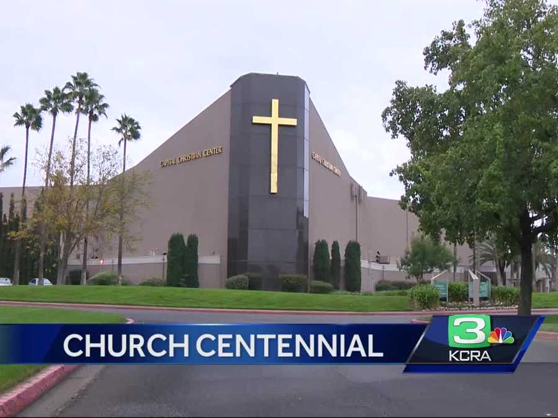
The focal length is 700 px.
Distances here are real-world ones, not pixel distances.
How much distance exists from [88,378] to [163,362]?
259 centimetres

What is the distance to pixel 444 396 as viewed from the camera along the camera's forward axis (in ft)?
29.4

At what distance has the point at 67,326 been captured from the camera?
368 inches

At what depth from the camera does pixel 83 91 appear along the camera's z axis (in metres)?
55.9

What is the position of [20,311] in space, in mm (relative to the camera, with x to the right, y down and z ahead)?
(-8294, 3298, 22589)

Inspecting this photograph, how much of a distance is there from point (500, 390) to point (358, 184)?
57.8m

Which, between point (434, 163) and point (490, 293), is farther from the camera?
point (490, 293)

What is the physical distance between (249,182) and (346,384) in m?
39.6

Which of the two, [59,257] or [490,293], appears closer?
[490,293]

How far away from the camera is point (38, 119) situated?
2308 inches

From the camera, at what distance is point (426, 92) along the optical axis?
26.9 metres

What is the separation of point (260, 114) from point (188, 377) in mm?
40218

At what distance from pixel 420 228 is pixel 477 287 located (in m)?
10.8

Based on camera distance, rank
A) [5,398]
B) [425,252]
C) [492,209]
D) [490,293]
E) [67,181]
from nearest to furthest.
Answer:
[5,398]
[492,209]
[490,293]
[67,181]
[425,252]

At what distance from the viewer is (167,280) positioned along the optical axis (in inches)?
1976

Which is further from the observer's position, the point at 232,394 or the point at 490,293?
the point at 490,293

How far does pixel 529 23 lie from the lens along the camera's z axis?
2363cm

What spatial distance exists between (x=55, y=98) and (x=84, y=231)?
16.3 meters

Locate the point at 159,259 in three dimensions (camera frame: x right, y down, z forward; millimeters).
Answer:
(-9369, 3944, 55214)

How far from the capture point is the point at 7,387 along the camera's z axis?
30.6 feet

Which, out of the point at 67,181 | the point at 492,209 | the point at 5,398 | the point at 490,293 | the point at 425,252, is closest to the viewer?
the point at 5,398

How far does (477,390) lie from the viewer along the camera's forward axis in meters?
9.41

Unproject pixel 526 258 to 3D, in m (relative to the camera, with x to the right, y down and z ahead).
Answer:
(9.23, 1.85, 26.11)
